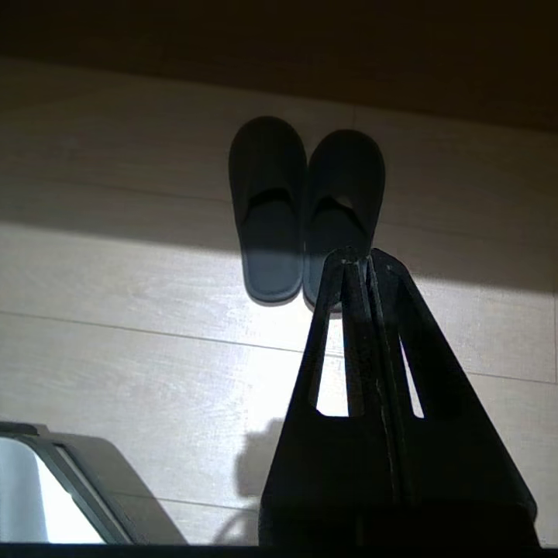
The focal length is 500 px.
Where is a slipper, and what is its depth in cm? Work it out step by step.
Location: (265, 149)
Endpoints: (234, 209), (299, 209)
Span in pixels = 299 − 234 = 65 px
Physical span ≈ 8.9 cm
Distance from the camera = focal length × physical span / span in pixels = 500 × 8.9 / 65 = 68.5 cm
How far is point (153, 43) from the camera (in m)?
0.769
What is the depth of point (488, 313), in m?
0.675
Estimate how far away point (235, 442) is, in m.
0.609
